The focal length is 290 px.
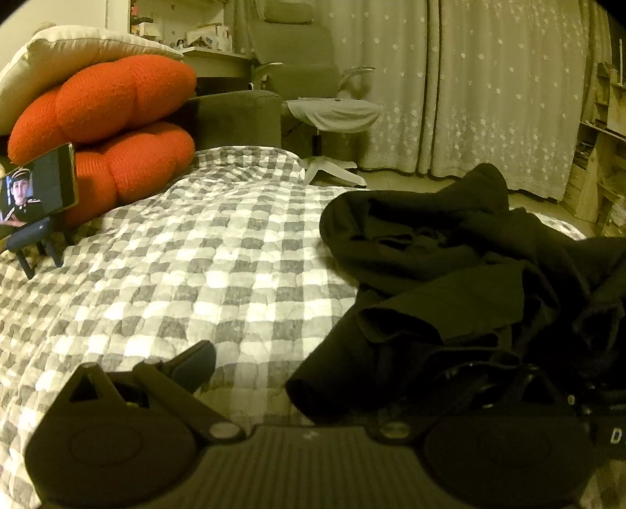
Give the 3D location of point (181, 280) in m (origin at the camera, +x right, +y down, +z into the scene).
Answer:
(-0.092, 0.003, 0.199)

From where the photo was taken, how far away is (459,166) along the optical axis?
160.4 centimetres

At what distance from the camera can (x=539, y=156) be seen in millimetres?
1399

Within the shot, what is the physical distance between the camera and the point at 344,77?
4.580 ft

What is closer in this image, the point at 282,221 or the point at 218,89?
the point at 282,221

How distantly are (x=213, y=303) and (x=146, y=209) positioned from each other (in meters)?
0.222

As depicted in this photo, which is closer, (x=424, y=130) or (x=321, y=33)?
(x=321, y=33)

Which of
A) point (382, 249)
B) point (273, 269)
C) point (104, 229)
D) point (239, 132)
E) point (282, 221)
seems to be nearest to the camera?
point (382, 249)

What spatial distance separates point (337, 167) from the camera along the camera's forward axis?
4.730 ft

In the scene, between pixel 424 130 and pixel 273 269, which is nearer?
pixel 273 269

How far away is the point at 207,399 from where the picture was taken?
130mm

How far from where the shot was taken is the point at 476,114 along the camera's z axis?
1.376 meters

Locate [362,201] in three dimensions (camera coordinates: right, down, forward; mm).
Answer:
(37, -52, 196)

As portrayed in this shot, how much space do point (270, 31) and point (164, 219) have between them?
1.520 m

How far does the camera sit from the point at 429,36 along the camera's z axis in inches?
45.81

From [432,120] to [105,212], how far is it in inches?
68.71

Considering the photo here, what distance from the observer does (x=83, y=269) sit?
24.0 cm

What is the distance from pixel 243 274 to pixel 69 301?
156 mm

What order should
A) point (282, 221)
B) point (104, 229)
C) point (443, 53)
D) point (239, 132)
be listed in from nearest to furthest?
point (282, 221) → point (104, 229) → point (239, 132) → point (443, 53)

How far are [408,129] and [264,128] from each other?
134.7 centimetres

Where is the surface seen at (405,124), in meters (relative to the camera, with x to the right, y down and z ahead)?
(0.591, -0.922, 1.547)

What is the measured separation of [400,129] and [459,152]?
1.329 feet

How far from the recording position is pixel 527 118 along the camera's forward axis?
4.218ft
